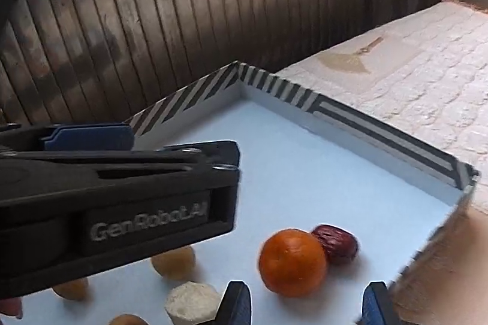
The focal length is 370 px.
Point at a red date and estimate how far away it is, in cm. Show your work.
Location: (335, 243)
Endpoints: (326, 224), (349, 263)
Size in the image = sqrt((349 - 326)^2 + (263 - 224)^2) = 45 px
Physical size ≈ 2.4 cm
Depth = focal length * physical size / size in the image = 370 * 2.4 / 45 = 19.7 cm
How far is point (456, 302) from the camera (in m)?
0.18
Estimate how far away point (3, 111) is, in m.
0.26
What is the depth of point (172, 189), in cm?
8.3
